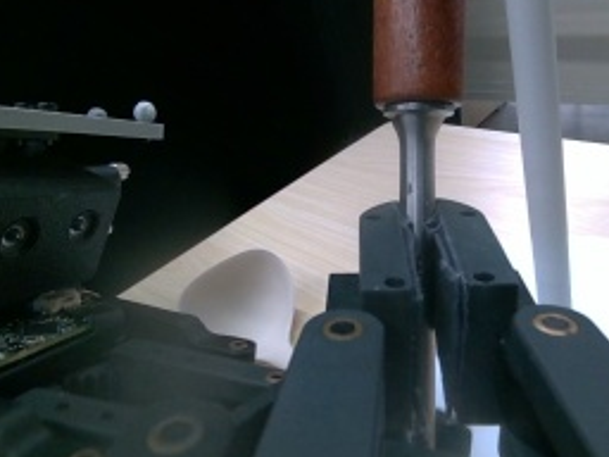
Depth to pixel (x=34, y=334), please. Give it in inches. about 5.3 inches
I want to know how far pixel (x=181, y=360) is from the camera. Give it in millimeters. about 143 millimeters
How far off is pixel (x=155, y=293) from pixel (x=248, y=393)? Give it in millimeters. about 378 millimeters
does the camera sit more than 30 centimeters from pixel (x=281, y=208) yes
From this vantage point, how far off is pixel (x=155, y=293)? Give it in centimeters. about 49.9 centimeters
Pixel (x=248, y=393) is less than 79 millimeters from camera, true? no
